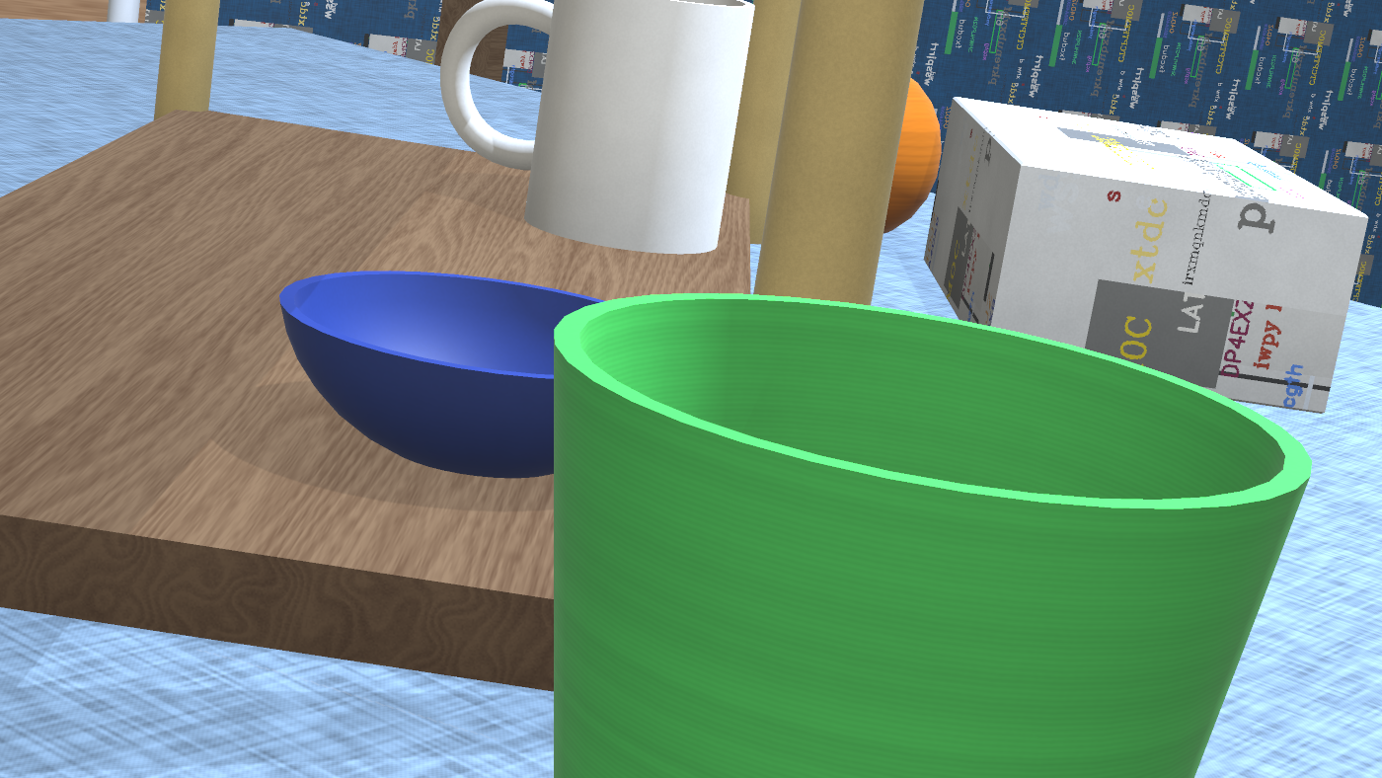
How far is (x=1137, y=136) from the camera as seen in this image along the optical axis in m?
0.865

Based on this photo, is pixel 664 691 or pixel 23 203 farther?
pixel 23 203

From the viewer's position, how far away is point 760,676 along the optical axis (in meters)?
0.241

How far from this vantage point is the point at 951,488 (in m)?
0.230

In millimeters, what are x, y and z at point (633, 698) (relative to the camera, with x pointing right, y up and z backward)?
(-6, -33, -253)

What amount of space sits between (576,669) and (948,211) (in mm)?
630

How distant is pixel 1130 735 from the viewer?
247 mm

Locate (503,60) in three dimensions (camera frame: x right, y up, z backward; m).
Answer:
(-0.333, 0.584, -4.167)

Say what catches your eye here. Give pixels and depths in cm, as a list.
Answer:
- mug (618,116): 74.4 cm

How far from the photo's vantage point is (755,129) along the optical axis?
0.891 meters

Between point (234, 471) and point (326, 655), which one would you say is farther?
point (234, 471)

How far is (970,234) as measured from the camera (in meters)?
0.815

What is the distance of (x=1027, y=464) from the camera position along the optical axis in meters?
0.309

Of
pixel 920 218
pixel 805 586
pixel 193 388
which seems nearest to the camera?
pixel 805 586

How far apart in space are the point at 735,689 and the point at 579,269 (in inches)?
18.71

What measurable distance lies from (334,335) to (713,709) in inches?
9.17

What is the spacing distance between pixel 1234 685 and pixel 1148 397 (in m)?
0.200

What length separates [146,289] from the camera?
598mm
